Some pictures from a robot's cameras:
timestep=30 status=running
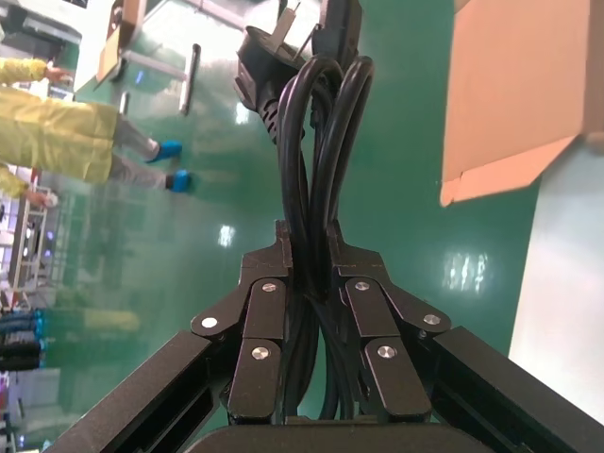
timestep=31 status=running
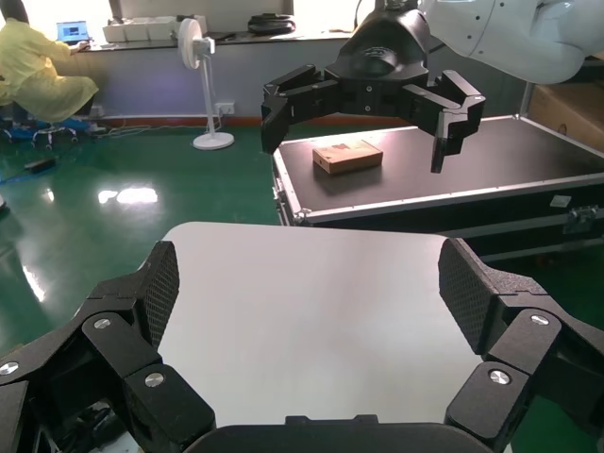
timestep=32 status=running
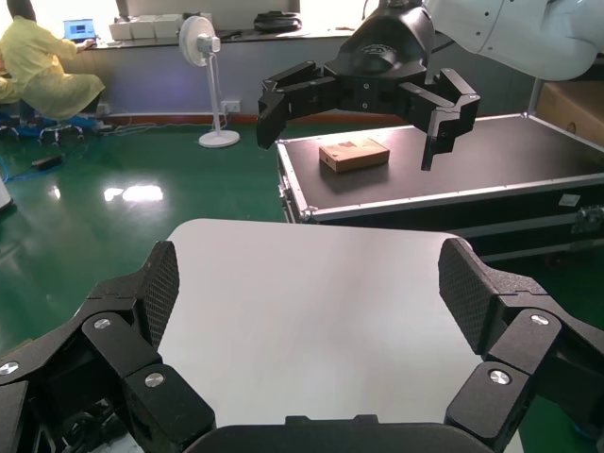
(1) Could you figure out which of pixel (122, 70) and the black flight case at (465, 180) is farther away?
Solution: Pixel (122, 70)
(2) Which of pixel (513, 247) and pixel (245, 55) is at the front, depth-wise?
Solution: Pixel (513, 247)
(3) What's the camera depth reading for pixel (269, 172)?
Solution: 311 cm
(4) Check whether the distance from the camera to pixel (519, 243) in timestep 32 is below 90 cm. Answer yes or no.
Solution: No
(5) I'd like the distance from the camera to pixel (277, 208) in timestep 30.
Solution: 191 cm
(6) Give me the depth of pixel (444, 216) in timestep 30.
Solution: 124 cm
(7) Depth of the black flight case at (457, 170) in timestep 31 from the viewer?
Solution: 166 cm
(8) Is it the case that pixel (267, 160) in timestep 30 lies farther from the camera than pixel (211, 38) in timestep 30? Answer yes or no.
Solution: No
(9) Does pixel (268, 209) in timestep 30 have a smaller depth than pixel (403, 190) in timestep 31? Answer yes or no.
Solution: No
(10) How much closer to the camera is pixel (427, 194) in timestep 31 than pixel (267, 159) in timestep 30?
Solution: 52 cm
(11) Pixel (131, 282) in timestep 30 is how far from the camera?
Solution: 285 cm
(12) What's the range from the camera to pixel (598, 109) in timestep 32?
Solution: 216 cm
